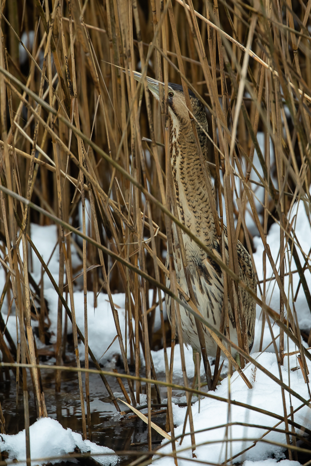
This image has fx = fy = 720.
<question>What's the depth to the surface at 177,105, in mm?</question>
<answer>1080mm</answer>
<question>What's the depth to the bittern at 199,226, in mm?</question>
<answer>1112mm</answer>
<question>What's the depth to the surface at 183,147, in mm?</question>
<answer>1088mm</answer>
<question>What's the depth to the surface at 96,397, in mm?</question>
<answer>1213mm</answer>
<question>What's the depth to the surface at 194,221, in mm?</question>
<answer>1112mm</answer>
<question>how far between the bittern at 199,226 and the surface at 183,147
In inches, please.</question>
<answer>4.9in</answer>
